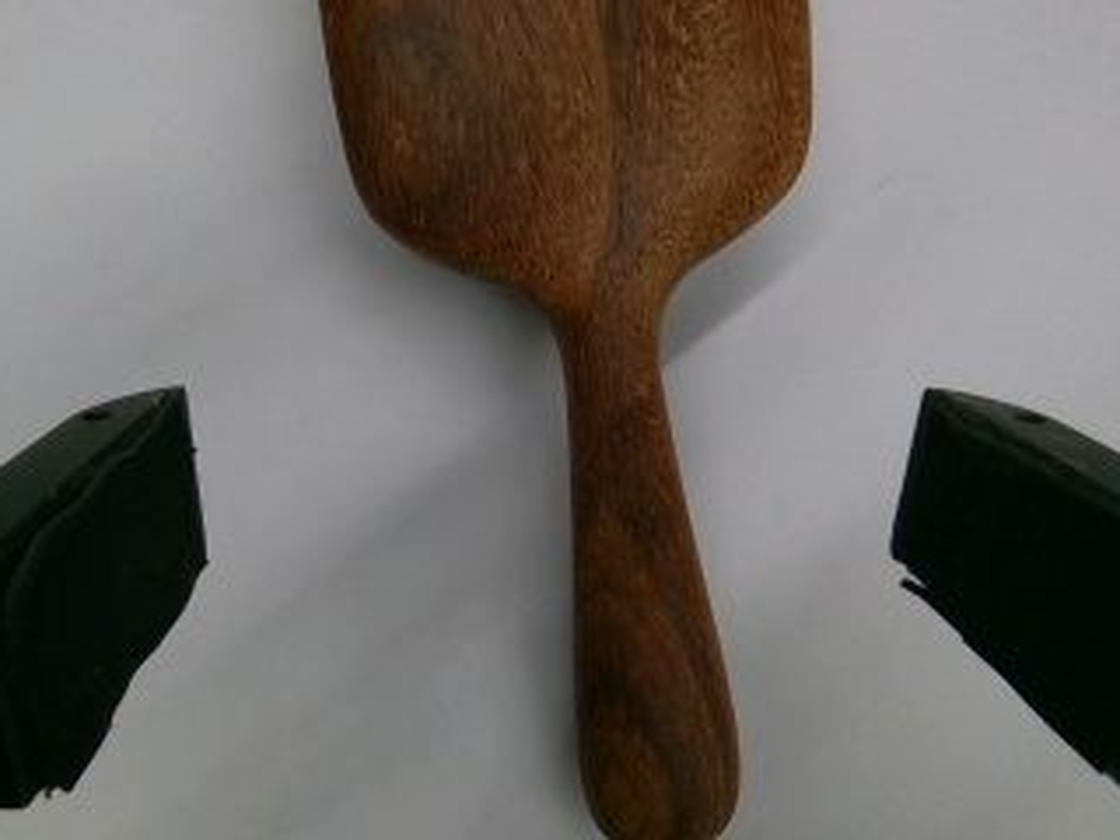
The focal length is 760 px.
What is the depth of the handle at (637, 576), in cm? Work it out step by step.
Actual size ≈ 2.2 cm
Edges: (574, 583), (699, 570)
Size in the image = √((699 − 574)² + (583 − 570)²) = 126 px
Distance from the camera = focal length × actual size ÷ size in the image = 760 × 2.2 ÷ 126 = 13.3 cm
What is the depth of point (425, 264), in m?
0.160
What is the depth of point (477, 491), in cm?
15.8
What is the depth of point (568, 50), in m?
0.120
